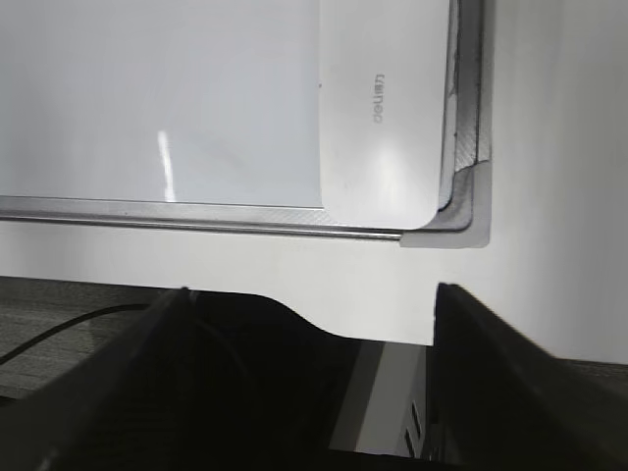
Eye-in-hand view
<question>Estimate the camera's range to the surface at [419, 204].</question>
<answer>248 millimetres</answer>
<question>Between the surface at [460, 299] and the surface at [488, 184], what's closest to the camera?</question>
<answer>the surface at [460, 299]</answer>
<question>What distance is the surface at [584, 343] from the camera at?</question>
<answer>277 millimetres</answer>
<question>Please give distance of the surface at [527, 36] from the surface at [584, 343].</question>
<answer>173 millimetres</answer>
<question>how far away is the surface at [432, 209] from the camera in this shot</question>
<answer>247 millimetres</answer>
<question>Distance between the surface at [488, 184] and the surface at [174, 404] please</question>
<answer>204 millimetres</answer>
